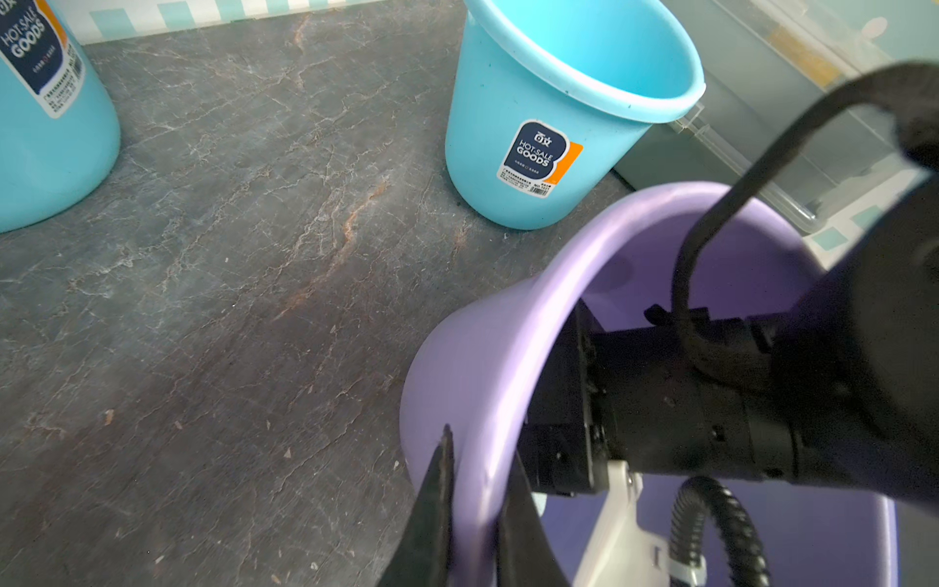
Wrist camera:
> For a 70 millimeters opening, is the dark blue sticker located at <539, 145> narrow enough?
Yes.
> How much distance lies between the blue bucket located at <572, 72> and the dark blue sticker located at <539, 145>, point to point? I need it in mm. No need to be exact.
Around 63 millimeters.
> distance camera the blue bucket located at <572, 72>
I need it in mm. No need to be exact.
Around 205 millimeters.
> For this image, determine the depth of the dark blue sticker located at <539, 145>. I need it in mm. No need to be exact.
Around 264 millimeters.
